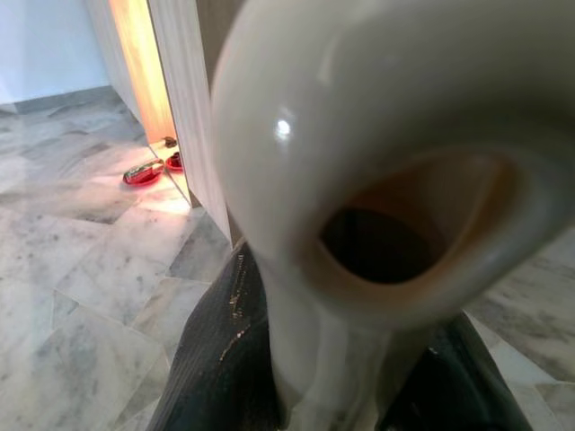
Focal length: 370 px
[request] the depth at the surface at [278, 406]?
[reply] Estimated at 2.4 inches.
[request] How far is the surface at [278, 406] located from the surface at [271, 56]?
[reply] Roughly 2.3 inches in a straight line.
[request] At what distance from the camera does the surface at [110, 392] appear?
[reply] Depth: 31.9 inches.
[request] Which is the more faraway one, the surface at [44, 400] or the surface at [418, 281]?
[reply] the surface at [44, 400]
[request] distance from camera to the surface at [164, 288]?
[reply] 40.9 inches from the camera.
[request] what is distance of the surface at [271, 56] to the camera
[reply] About 2.4 inches.
